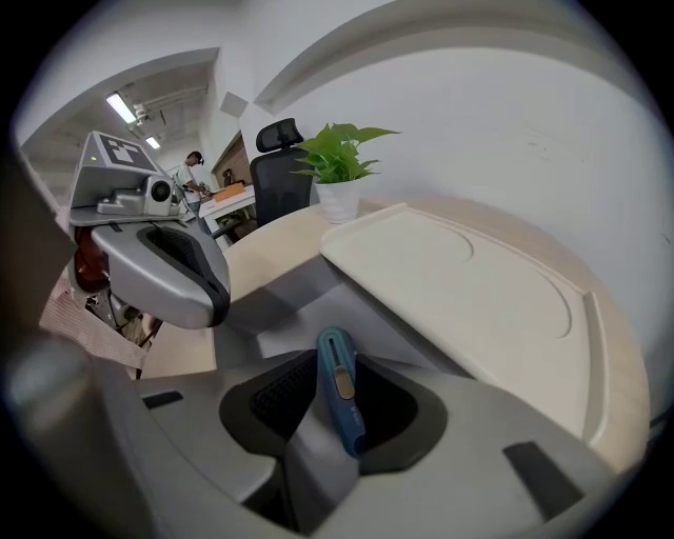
true distance the point at (349, 337) to the point at (379, 315) - 4.3 centimetres.
the point at (349, 337) behind the point at (379, 293) (depth) - 2.9 centimetres.
the point at (379, 315) camera depth - 16.0 centimetres.
